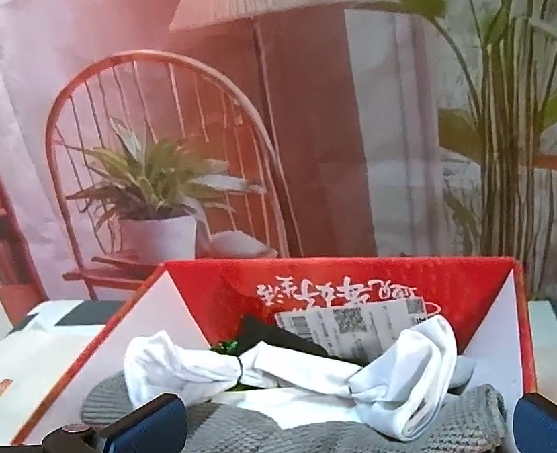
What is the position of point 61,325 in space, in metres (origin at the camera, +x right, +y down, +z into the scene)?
(-0.319, 0.135, 0.672)

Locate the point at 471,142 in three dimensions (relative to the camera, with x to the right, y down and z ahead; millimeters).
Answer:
(227, -104, 564)

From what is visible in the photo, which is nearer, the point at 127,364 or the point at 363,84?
the point at 127,364

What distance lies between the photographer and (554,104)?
0.502m

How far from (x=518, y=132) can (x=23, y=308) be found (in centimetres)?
101.5

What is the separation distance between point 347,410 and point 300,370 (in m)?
0.048

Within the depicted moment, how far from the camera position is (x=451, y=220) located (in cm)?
61.8

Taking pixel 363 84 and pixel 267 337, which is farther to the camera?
pixel 363 84

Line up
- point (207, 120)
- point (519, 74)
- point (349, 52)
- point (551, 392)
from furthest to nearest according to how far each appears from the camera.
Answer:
point (207, 120), point (349, 52), point (519, 74), point (551, 392)

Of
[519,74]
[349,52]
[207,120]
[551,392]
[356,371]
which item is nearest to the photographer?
[356,371]

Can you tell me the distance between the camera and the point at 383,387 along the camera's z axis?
0.295 m

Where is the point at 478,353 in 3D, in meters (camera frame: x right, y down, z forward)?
(0.148, 0.094, 0.342)

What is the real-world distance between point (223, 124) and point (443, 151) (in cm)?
28.8

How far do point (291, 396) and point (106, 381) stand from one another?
14.0 cm

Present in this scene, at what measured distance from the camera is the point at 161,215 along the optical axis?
0.766 meters

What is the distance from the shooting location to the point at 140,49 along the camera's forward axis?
2.126 feet

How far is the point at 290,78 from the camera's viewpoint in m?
0.604

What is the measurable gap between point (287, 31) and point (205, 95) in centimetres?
14.1

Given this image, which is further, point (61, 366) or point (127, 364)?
point (61, 366)

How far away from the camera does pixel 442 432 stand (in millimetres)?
239

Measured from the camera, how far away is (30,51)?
0.704 m

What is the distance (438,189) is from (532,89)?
175mm

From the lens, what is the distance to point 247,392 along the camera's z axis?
1.189 feet
